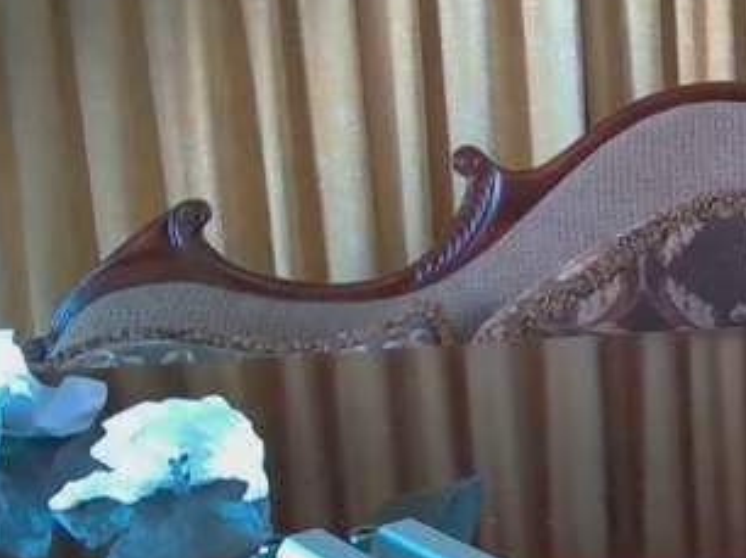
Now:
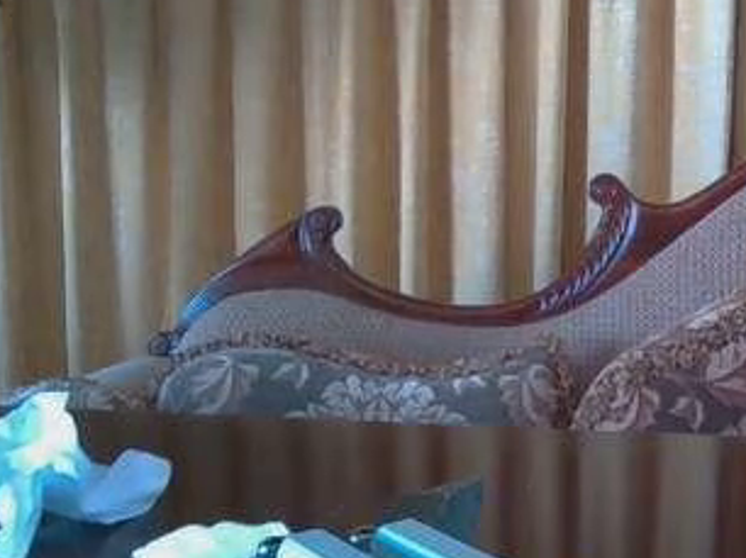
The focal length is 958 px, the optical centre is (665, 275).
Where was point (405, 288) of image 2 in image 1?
[282, 272]
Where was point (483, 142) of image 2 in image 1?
[344, 127]
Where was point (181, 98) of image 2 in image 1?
[24, 105]
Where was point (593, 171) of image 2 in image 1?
[455, 145]
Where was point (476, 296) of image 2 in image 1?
[353, 273]
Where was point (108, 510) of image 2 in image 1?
[58, 426]
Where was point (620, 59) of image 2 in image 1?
[471, 37]
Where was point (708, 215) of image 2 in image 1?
[567, 176]
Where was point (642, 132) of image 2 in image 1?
[499, 105]
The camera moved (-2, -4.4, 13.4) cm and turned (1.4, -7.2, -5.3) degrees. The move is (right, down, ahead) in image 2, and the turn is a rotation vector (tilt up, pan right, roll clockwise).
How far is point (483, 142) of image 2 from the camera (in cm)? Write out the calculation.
Match in image 1: (344, 127)
Lens distortion: small
Without the rotation = (344, 127) rotated by (-1.4, 7.2, 5.3) degrees = (487, 133)
Disparity in y = 133 − 142 = -9 px, too small to triangulate
Depth ≈ 235.4 cm
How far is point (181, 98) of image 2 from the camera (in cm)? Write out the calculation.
Match in image 1: (24, 105)
Lens distortion: too large to triangulate
Depth ≈ 239.0 cm
